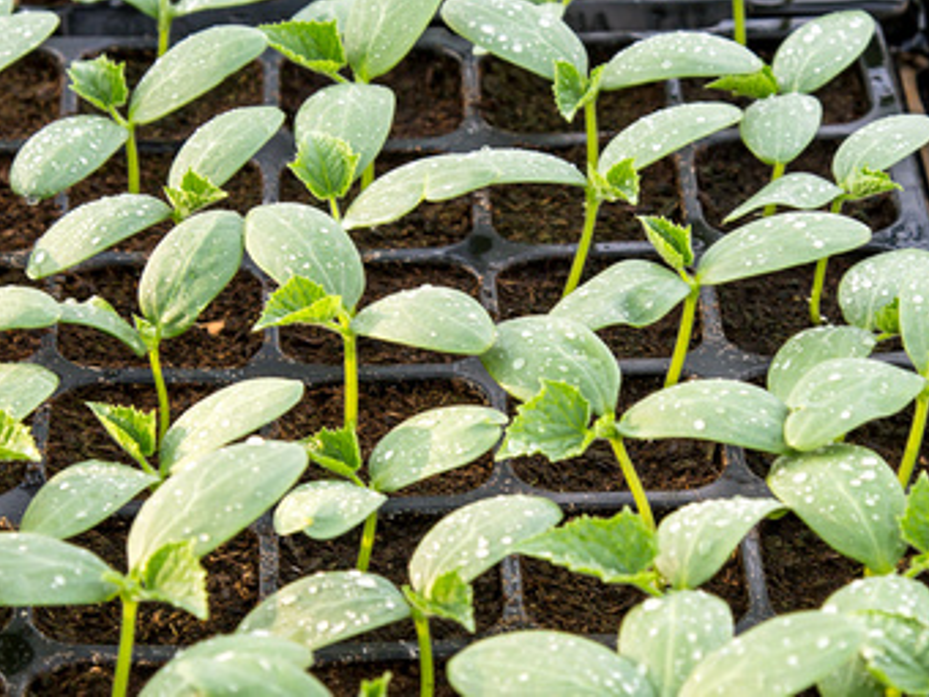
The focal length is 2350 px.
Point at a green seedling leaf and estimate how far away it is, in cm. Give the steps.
Pixel: (452, 181)
Edges: (351, 206), (572, 165)
Apparent size = √((572 - 351)² + (206 - 165)²) = 225 px
Actual size ≈ 4.9 cm
Depth = focal length · actual size / apparent size = 2350 · 4.9 / 225 = 51.2 cm
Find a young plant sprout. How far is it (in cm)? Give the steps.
Pixel: (586, 86)
Edges: (446, 1), (700, 138)
Apparent size = √((700 - 446)² + (138 - 1)²) = 289 px
Actual size ≈ 6.7 cm
Depth = focal length · actual size / apparent size = 2350 · 6.7 / 289 = 54.5 cm
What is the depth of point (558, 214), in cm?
57.7
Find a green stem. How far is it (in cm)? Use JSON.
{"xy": [916, 435], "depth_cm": 48.8}
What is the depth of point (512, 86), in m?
0.609
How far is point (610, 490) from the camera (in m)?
0.515
